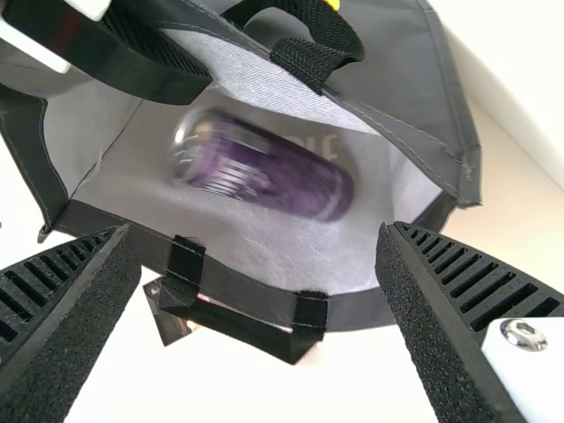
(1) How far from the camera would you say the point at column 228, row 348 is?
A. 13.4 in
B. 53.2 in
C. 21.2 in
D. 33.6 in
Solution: A
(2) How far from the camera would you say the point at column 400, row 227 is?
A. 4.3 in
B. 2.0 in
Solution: A
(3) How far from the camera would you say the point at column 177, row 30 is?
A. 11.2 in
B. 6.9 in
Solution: B
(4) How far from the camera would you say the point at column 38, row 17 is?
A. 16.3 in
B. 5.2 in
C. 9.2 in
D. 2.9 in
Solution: B
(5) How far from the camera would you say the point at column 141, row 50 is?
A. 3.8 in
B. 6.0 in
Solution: B
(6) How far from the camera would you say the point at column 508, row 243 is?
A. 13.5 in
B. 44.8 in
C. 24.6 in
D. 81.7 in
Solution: A
